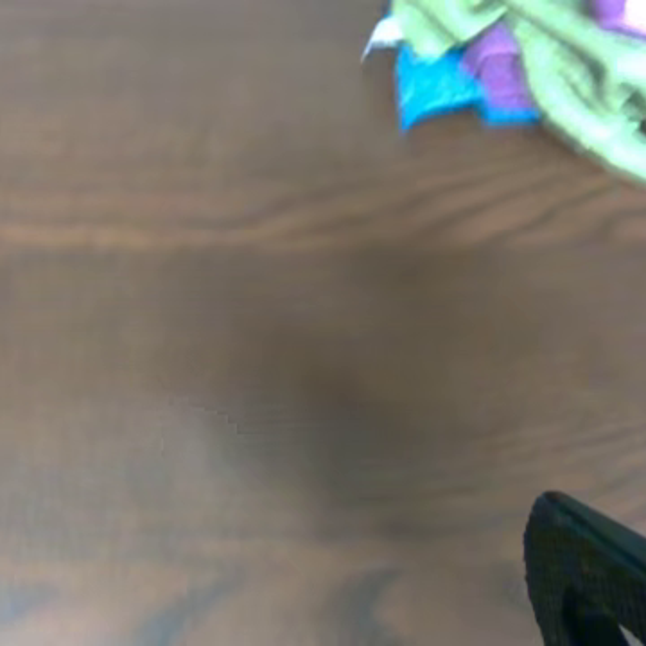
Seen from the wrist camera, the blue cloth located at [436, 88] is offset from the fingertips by 13 centimetres right.
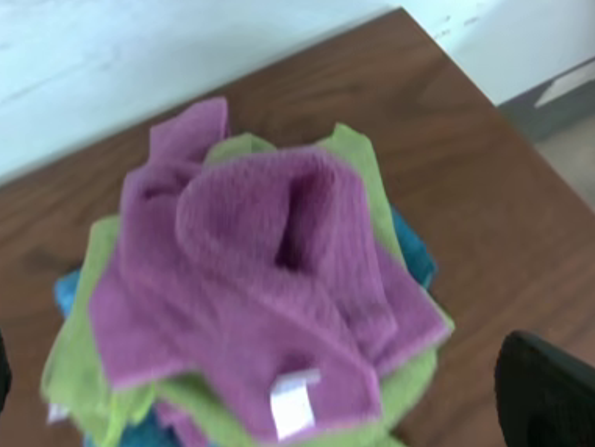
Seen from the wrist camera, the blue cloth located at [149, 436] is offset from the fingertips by 6 centimetres left.
